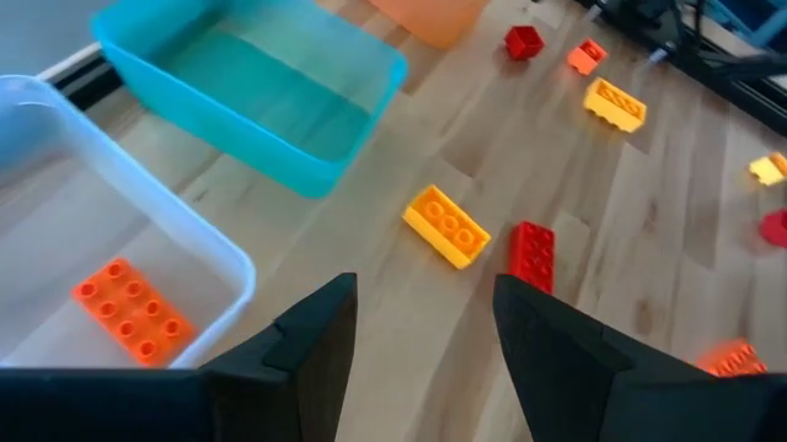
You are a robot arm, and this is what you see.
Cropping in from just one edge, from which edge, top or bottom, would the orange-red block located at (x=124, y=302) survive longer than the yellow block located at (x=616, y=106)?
top
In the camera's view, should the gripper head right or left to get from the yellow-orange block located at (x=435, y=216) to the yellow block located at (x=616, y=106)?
right
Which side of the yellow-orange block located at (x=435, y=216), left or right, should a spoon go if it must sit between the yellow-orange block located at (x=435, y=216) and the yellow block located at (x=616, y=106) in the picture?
right
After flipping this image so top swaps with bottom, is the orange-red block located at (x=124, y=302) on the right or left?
left
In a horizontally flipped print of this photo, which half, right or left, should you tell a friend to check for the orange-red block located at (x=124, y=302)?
right
